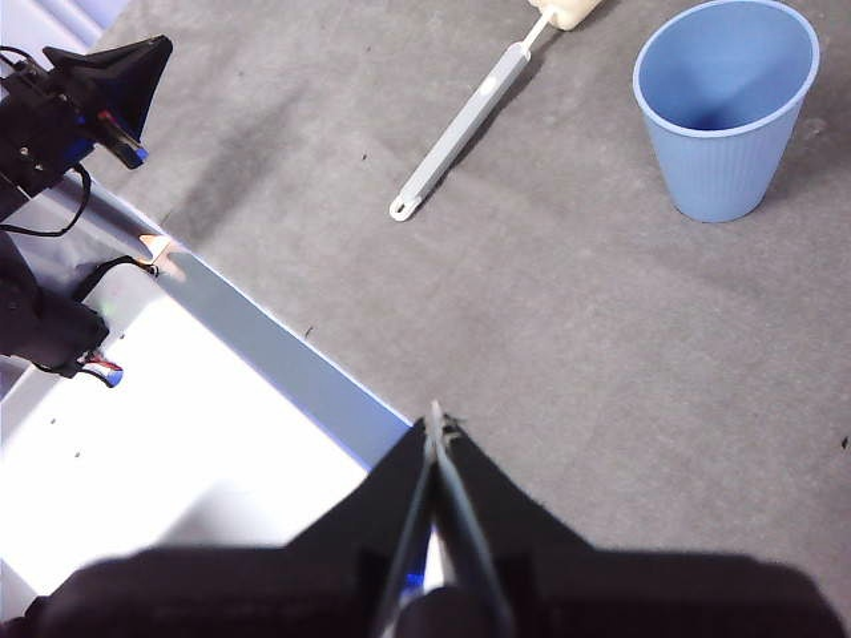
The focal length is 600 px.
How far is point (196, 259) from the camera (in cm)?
53.2
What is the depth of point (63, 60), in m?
0.41
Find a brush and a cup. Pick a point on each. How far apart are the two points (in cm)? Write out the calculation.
Brush: pixel (470, 120), depth ≈ 46.3 cm
Cup: pixel (726, 109), depth ≈ 34.0 cm
Offset across the image ≈ 14.2 cm
Depth offset = 46.3 − 34.0 = 12.3 cm
Straight-line distance = √(offset across the image² + depth offset²) = √(14.2² + 12.3²) = 18.8 cm
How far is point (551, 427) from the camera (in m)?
0.37
